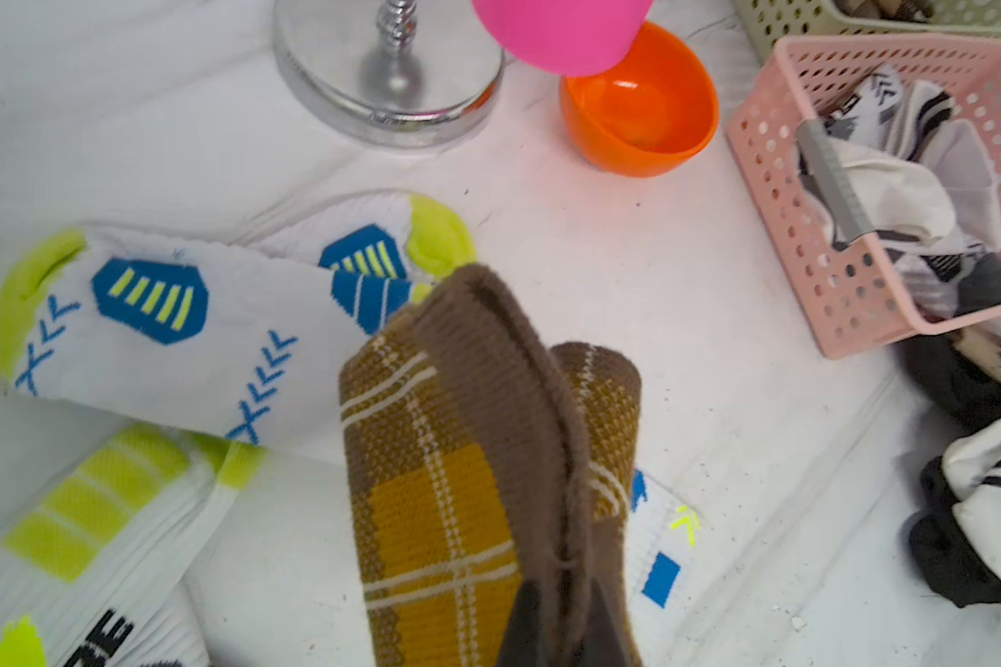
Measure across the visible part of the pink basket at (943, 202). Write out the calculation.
Actual span ≈ 21.8 cm
Edge pixels: (872, 36), (993, 317)
Apparent span = √((993 − 872)² + (317 − 36)²) = 306 px
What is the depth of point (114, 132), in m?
0.304
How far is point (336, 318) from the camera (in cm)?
28.2
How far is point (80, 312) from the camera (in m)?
0.240
